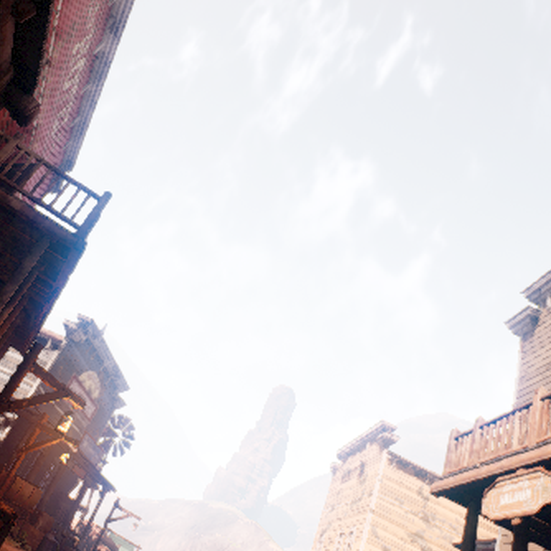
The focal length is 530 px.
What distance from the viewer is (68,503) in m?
27.5

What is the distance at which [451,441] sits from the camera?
1183 cm

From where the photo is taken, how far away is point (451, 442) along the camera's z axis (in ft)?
38.8

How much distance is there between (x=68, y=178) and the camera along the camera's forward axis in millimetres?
8882

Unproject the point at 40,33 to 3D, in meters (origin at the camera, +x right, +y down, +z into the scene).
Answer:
(-1.72, -1.77, 3.45)

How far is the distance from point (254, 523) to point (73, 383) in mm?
62696

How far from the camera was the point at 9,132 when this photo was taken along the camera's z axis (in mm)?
11839

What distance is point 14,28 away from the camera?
133 inches

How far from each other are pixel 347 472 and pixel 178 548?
49.2 m

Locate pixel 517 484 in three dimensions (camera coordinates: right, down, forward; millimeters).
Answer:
(3351, 2926, 8761)

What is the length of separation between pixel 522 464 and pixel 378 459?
76.3ft

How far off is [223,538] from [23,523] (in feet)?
216

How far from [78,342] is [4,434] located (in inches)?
205

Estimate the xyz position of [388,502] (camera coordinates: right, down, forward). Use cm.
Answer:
(522, 1111, 2935)

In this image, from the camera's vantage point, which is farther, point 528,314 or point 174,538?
point 174,538

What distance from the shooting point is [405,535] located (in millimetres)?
28809

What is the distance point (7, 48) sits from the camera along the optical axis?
11.4 ft

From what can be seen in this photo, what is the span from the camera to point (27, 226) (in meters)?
8.85

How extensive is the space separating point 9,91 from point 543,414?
28.8 ft
